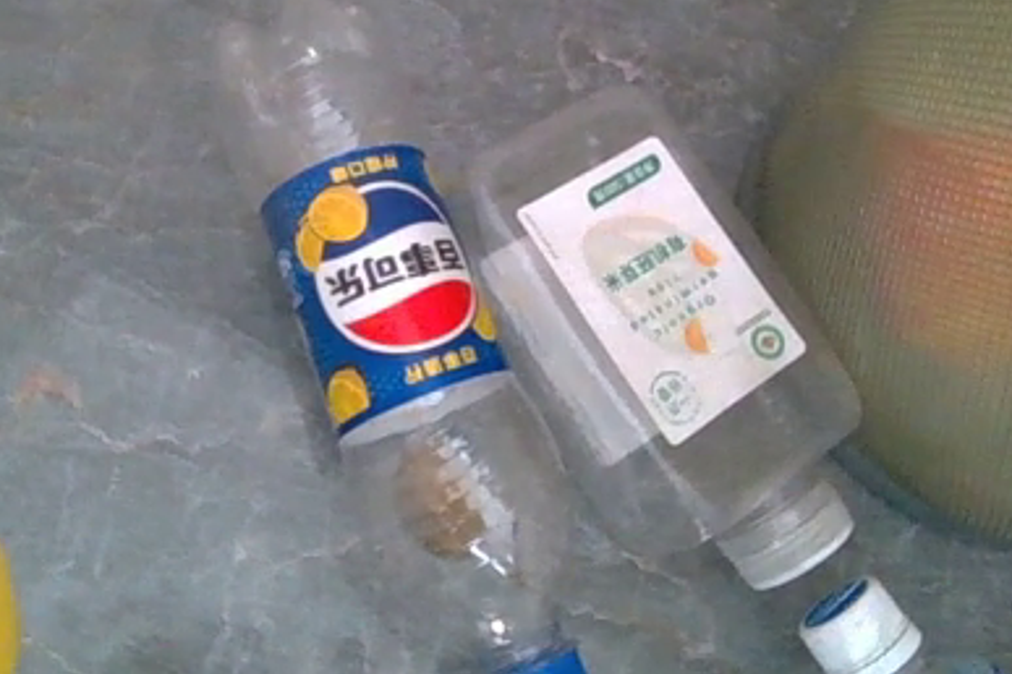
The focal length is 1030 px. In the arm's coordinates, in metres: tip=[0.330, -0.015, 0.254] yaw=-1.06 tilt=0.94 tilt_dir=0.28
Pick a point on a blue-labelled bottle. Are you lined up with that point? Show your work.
Blue-labelled bottle: at (396, 393)
Spot straight below the gripper: (283, 645)
Gap right in the picture ≈ 0.022 m
Gap up in the picture ≈ 0.063 m
Picture right, in the arm's axes = (cos(yaw), sin(yaw)) = (cos(-1.06), sin(-1.06)) = (0.489, -0.872)
Picture up, in the arm's axes = (-sin(yaw), cos(yaw)) = (0.872, 0.489)
Move = gap right × picture right + gap up × picture up = 0.022 × (0.489, -0.872) + 0.063 × (0.872, 0.489) = (0.066, 0.012) m
Goal = tip + move = (0.330, -0.015) + (0.066, 0.012) = (0.396, -0.003) m
Length of the move = √(0.066² + 0.012²) = 0.067 m
Lined up (within 0.02 m)? 0.067 ≥ 0.02, so no
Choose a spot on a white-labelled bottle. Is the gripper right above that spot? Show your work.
White-labelled bottle: at (657, 340)
Spot straight below the gripper: (283, 645)
Gap right in the picture ≈ 0.103 m
Gap up in the picture ≈ 0.086 m
Picture right, in the arm's axes = (cos(yaw), sin(yaw)) = (cos(-1.06), sin(-1.06)) = (0.489, -0.872)
Picture up, in the arm's axes = (-sin(yaw), cos(yaw)) = (0.872, 0.489)
Move = gap right × picture right + gap up × picture up = 0.103 × (0.489, -0.872) + 0.086 × (0.872, 0.489) = (0.125, -0.048) m
Goal = tip + move = (0.330, -0.015) + (0.125, -0.048) = (0.455, -0.063) m
Length of the move = √(0.125² + (-0.048)²) = 0.134 m
Lined up (within 0.02 m)? 0.134 ≥ 0.02, so no
